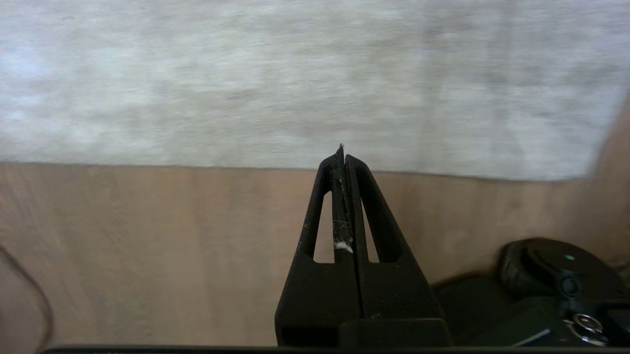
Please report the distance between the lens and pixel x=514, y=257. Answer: approximately 50.3 centimeters
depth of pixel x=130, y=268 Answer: approximately 60.0 centimeters
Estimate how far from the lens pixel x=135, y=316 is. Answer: approximately 65.0 centimeters
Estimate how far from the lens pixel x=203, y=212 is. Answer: approximately 53.8 centimeters
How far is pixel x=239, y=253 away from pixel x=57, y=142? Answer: approximately 33.8 centimeters
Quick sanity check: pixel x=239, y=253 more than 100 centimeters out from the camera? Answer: no
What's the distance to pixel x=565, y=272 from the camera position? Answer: approximately 41.7 centimeters
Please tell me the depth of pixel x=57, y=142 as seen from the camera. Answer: approximately 49.6 centimeters
